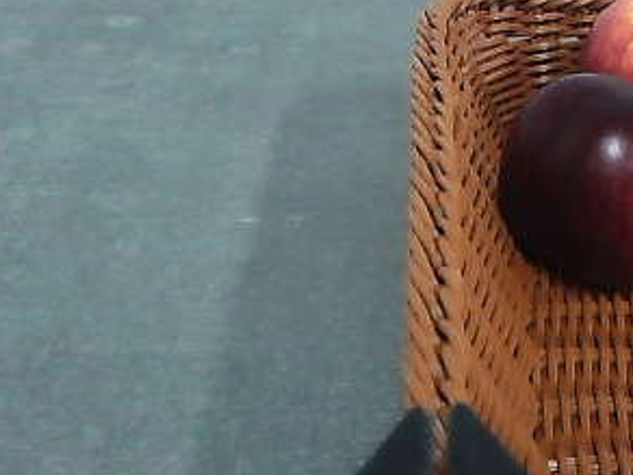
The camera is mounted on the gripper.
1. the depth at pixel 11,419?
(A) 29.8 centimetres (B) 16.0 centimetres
(A) 29.8 centimetres
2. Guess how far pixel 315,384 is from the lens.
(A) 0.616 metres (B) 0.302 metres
(B) 0.302 metres
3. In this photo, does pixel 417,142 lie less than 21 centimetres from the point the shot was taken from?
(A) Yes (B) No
(B) No
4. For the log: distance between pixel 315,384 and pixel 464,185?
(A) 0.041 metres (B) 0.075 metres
(B) 0.075 metres
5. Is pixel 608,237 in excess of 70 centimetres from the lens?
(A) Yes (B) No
(B) No
